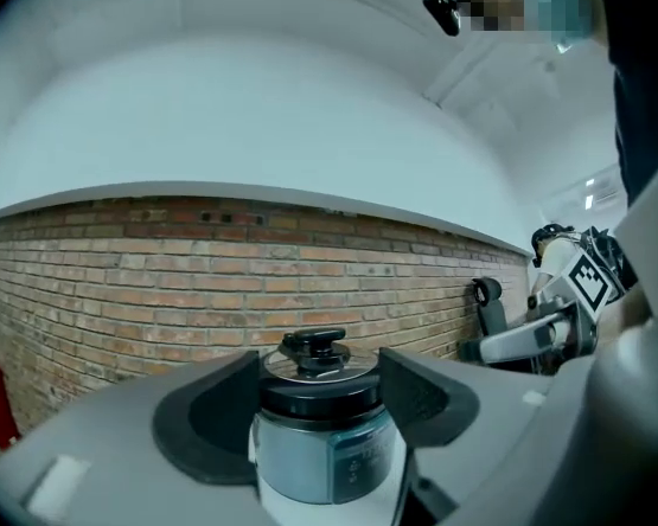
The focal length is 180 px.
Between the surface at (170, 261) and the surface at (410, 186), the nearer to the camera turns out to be the surface at (170, 261).
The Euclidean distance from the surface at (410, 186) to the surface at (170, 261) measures 38.6 inches.
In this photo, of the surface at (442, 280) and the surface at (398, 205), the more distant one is the surface at (442, 280).
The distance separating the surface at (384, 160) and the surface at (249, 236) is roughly 25.1 inches.
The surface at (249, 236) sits 23.0 inches from the camera.
